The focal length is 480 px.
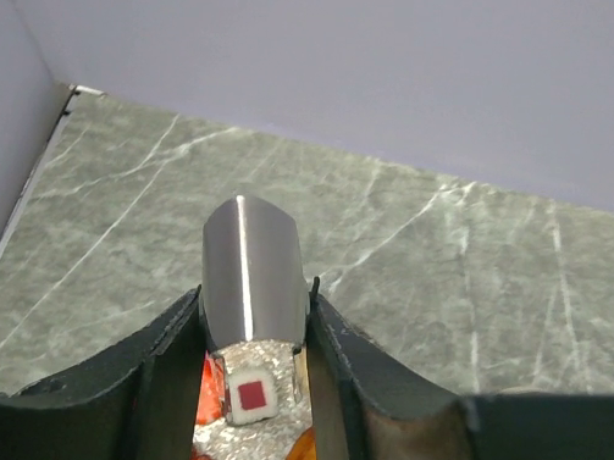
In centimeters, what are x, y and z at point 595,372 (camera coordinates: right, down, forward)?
(27.0, 13.4, 45.9)

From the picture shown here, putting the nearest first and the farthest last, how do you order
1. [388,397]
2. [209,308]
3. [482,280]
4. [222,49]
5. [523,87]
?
[388,397], [209,308], [523,87], [222,49], [482,280]

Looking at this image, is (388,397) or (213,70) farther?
(213,70)

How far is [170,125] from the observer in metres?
0.519

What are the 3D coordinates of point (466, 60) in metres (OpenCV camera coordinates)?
(0.132, -0.140, 0.406)

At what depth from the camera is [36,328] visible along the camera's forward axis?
1.373 feet

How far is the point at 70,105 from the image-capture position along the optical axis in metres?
0.524

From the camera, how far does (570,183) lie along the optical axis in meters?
0.510

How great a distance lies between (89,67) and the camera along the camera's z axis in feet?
1.665

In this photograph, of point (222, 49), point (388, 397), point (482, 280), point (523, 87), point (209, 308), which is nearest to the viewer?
point (388, 397)

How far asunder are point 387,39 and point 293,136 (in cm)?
15.8

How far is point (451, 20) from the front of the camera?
14.87 inches

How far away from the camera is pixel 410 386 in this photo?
0.079m

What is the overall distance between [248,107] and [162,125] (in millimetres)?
97

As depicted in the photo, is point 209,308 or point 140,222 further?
point 140,222

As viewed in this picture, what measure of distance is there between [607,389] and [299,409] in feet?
0.947

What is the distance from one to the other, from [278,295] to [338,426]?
0.057 metres

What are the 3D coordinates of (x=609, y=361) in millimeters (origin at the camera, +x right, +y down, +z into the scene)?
(287, 125, 465)

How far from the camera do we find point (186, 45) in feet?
1.487

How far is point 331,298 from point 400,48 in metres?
0.231

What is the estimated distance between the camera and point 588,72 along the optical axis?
1.296ft

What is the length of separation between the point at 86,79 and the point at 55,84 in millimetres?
42

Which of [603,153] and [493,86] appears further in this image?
[603,153]
